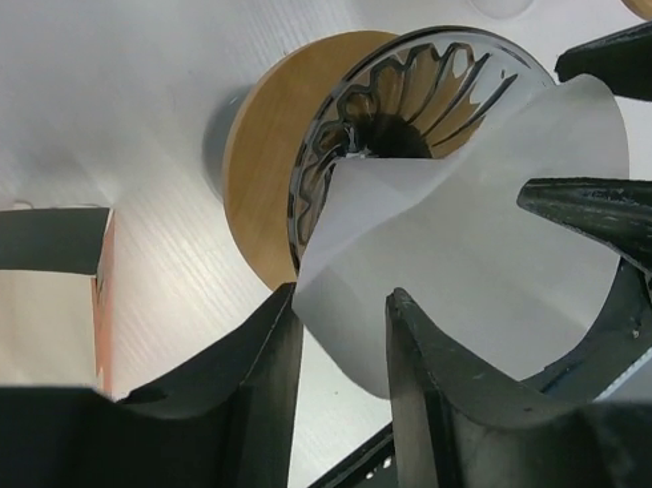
Prompt: Please report the distance between the lens and pixel x=449, y=275. [cm] Answer in JSON.
Response: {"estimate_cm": 15.1}

Prompt: How far does pixel x=117, y=192 lie from the point of view of this shot? [cm] Answer in JSON.
Response: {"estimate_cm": 30.9}

Prompt: Please tell me the depth of pixel x=68, y=382 as seen from the camera. [cm] Answer in JSON.
Response: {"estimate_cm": 20.4}

Prompt: Does pixel x=560, y=233 lie beyond 30 cm of the camera? Answer in JSON.
Response: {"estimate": false}

Prompt: camera to pixel x=457, y=355 distance pls
[cm] Answer in JSON.
Response: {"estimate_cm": 9.3}

Prompt: For this image, determine the depth of pixel x=19, y=194. [cm] Answer in JSON.
Response: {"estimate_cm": 28.9}

Prompt: In the actual world, pixel x=560, y=233 is how far from pixel x=68, y=382? [cm] Answer in JSON.
Response: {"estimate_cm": 18.8}

Prompt: What's the spatial distance between pixel x=576, y=209 and pixel x=19, y=194? [cm] Answer in JSON.
Response: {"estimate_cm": 28.3}

